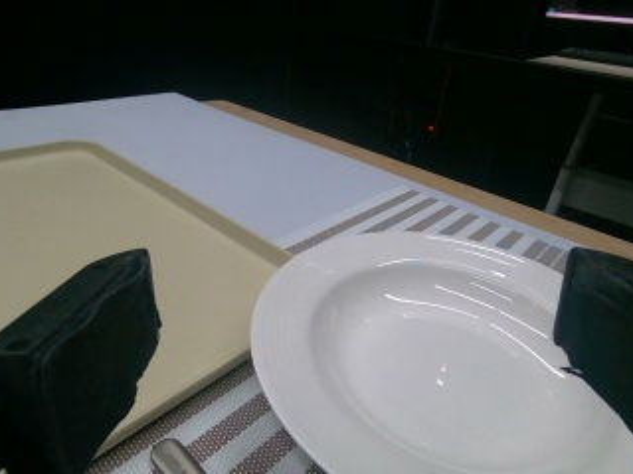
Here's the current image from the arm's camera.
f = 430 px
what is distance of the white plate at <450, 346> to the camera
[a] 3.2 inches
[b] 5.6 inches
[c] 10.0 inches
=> [c] 10.0 inches
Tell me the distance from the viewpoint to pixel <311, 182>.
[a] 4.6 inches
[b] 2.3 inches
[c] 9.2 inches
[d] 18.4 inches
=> [d] 18.4 inches
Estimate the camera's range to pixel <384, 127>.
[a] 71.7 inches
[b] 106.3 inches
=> [a] 71.7 inches
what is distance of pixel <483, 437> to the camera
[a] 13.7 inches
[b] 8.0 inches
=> [b] 8.0 inches
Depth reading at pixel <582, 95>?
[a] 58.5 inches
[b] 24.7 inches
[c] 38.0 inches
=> [a] 58.5 inches
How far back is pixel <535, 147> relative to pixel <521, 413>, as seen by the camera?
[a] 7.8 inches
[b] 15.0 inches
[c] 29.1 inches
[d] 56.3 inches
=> [d] 56.3 inches
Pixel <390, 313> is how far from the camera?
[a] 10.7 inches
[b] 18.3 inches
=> [a] 10.7 inches
